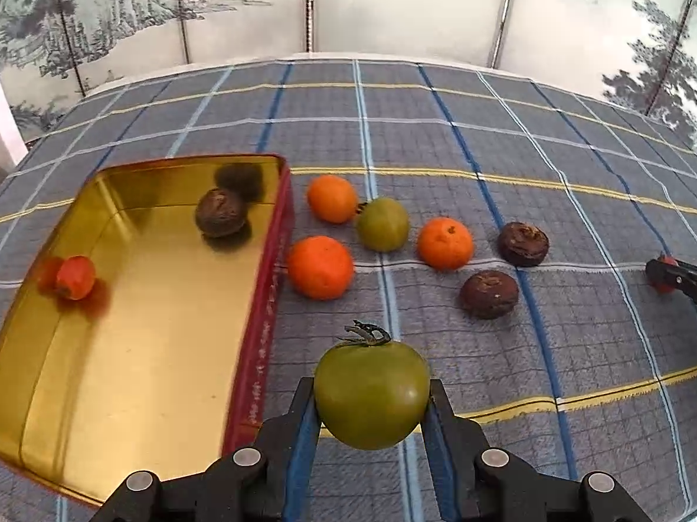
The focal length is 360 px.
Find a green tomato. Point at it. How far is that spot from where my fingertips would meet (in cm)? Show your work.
Where the fingertips would meet: at (367, 388), depth ≈ 13.1 cm
Green tomato: at (372, 394), depth ≈ 9.7 cm
Ahead = object depth - fingertip depth = 9.7 - 13.1 = -3.4 cm
Right of the fingertips ≈ 0.1 cm
Down from the fingertips ≈ -0.7 cm
Distance = √(ahead² + right² + down²) = √((-3.4)² + 0.1² + (-0.7)²) = 3.5 cm
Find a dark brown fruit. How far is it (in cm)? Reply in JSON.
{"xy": [221, 213], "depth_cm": 23.6}
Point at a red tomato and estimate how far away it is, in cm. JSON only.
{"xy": [75, 278], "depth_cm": 19.3}
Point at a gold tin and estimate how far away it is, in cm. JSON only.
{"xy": [131, 367], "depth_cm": 18.7}
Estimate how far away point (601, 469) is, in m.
0.166
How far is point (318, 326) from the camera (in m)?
0.213
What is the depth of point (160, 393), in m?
0.180
